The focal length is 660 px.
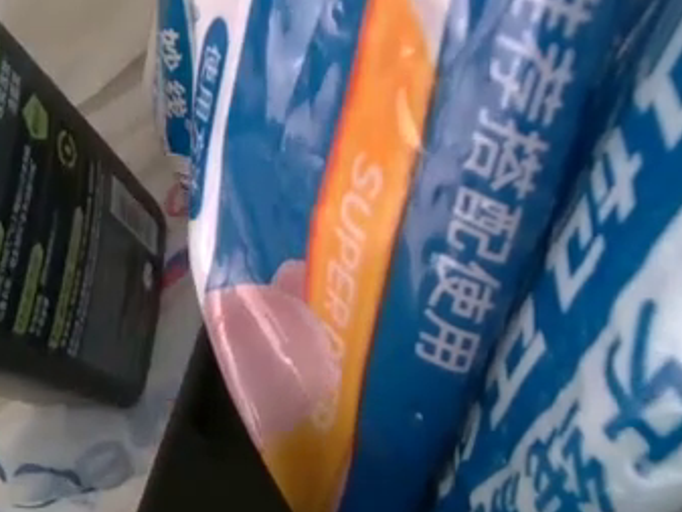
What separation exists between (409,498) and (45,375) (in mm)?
87

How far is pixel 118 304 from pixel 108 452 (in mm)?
37

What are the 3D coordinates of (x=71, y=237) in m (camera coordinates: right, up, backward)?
(-0.057, 0.004, -0.135)

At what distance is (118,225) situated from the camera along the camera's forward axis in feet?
0.507

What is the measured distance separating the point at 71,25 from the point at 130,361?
4.03 inches

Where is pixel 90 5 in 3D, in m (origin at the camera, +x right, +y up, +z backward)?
(-0.072, 0.073, -0.186)

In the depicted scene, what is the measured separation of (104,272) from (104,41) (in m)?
0.087

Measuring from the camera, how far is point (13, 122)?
117 millimetres

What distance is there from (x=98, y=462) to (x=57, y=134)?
0.261 ft

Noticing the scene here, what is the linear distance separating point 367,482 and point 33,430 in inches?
4.66

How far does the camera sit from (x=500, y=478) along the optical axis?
0.065m

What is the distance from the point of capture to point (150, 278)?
0.169 meters

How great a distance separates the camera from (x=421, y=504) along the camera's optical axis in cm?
7.7

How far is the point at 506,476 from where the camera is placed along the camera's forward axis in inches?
2.54

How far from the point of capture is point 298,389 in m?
0.074

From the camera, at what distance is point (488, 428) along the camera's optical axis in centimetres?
6.7

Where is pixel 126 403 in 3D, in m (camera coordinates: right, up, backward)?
(-0.053, -0.037, -0.160)

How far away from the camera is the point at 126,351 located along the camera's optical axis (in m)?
0.156
